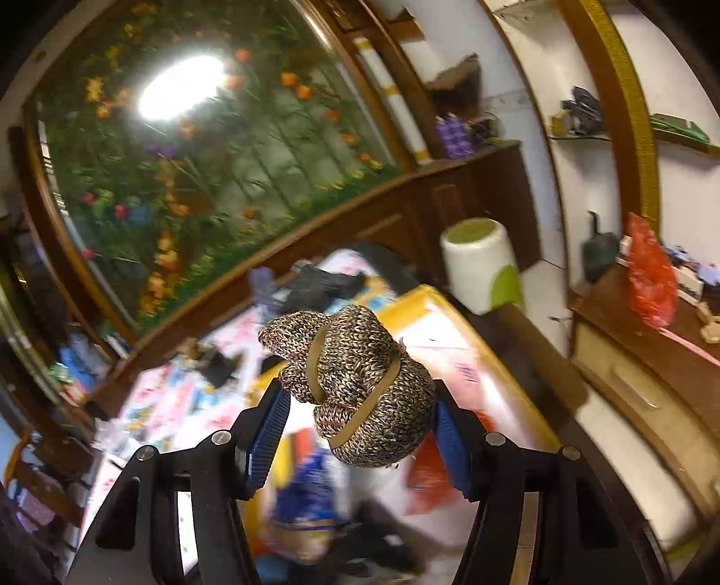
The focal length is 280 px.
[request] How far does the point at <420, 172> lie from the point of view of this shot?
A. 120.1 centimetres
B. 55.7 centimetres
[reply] A
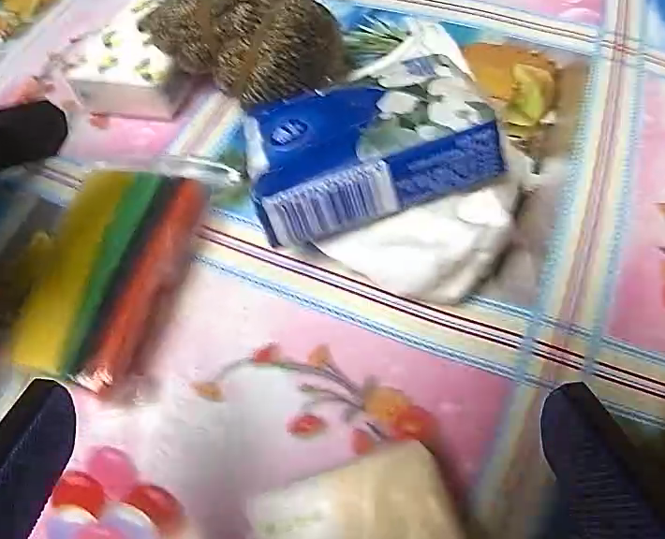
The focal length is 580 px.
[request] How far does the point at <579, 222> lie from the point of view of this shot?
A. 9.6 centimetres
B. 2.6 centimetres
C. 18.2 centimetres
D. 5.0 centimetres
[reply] C
